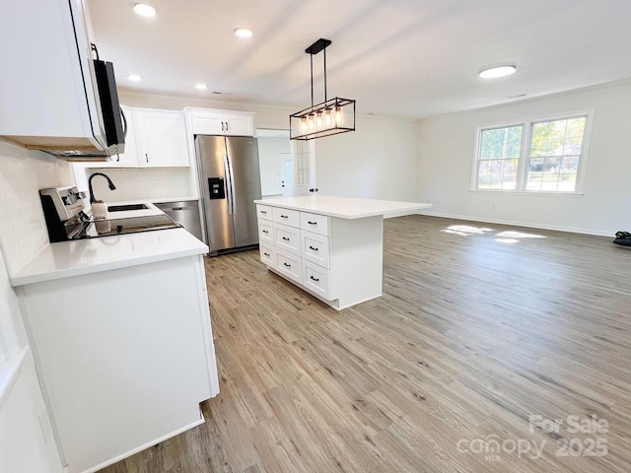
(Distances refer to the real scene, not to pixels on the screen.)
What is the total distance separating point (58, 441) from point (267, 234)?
2.64 meters

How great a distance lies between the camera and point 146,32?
8.27 feet

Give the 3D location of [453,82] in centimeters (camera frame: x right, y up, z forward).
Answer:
(202, 227, 431)

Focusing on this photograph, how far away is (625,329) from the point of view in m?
2.24

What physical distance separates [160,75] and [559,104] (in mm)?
6553

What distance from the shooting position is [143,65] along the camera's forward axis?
3262mm

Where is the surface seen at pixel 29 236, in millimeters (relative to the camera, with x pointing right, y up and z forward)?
(-1244, 2, 1272)

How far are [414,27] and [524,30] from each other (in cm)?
107

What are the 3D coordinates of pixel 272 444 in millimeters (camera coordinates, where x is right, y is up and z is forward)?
(-202, -984, 1383)

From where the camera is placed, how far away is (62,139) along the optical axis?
1146 mm

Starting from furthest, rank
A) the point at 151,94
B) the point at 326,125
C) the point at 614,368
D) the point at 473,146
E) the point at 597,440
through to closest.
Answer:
the point at 473,146, the point at 151,94, the point at 326,125, the point at 614,368, the point at 597,440

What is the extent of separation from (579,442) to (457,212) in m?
6.53

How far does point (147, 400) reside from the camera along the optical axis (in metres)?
1.35

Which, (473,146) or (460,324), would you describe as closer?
(460,324)

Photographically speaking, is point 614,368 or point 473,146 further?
point 473,146

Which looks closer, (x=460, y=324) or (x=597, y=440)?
(x=597, y=440)

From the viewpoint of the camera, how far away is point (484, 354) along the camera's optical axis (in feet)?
6.57

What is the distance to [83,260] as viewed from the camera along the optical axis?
47.2 inches

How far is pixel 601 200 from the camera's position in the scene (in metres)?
5.04

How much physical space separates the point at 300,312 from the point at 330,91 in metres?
3.52

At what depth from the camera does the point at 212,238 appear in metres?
4.52

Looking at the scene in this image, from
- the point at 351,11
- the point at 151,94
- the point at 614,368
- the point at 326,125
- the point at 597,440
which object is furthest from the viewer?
the point at 151,94

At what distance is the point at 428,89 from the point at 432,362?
14.1 ft
